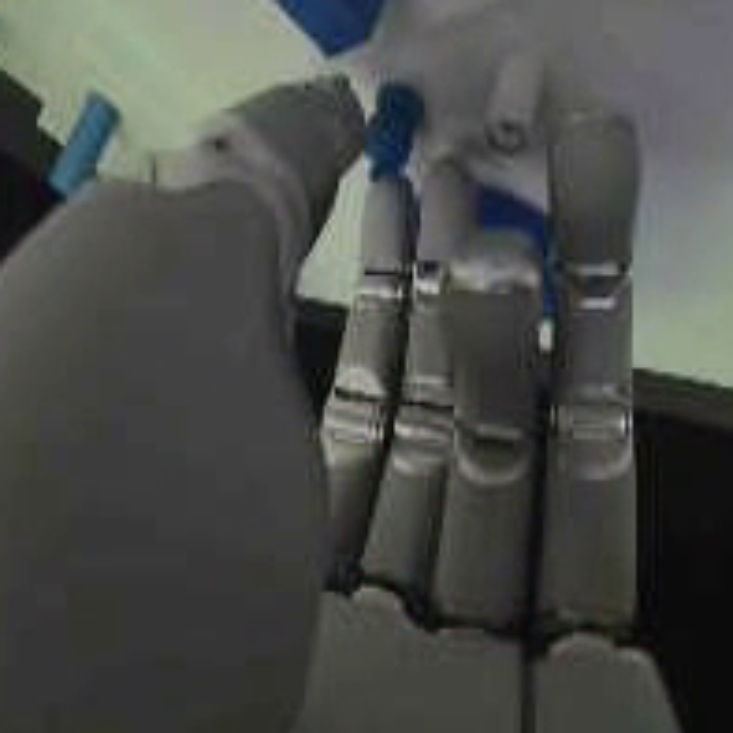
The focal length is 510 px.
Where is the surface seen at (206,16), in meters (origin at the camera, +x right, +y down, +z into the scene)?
(-0.043, -0.079, 0.122)

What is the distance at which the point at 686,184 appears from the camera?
0.364 ft

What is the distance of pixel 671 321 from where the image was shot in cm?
16.0

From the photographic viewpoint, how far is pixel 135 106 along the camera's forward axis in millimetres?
186

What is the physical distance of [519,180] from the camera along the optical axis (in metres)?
0.142

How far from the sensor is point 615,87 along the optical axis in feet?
0.320

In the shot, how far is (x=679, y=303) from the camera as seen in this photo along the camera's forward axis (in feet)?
0.492

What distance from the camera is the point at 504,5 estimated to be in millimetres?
91

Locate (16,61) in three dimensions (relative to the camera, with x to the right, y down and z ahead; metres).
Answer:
(-0.183, -0.130, 0.201)

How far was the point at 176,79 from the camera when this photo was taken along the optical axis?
6.20 inches

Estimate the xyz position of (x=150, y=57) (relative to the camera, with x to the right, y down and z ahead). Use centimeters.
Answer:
(-7.4, -8.7, 15.1)

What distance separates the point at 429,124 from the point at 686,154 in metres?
0.069

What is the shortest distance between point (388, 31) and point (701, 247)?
9.8 cm

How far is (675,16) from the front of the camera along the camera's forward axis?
76 mm
